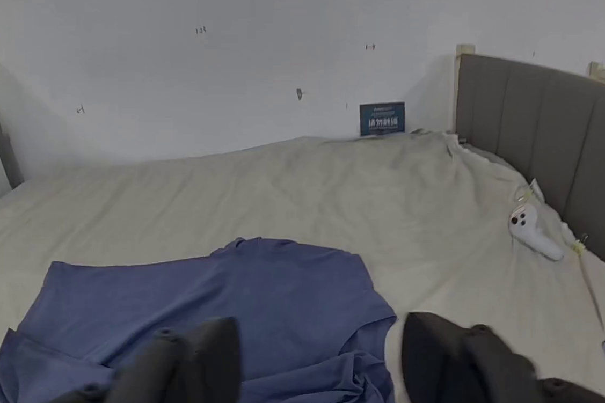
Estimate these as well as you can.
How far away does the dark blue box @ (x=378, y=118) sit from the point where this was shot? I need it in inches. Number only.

46

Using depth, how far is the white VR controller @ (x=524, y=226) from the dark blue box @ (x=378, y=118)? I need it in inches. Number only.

30

